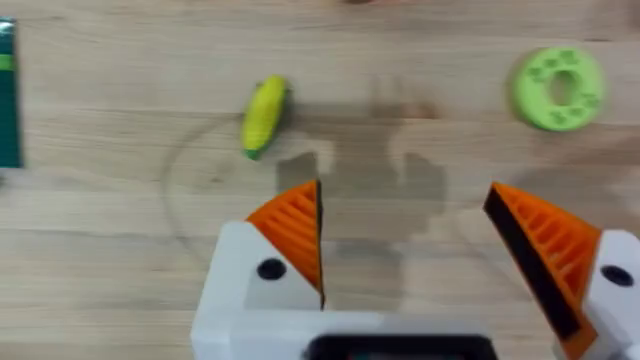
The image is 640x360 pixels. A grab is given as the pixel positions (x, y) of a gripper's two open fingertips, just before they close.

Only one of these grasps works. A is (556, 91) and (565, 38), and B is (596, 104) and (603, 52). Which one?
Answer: A

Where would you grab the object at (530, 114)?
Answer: [[530, 51], [533, 134]]

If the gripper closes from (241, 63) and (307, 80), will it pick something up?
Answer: No

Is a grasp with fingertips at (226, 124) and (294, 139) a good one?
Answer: Yes

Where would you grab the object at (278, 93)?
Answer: [[240, 112], [288, 125]]

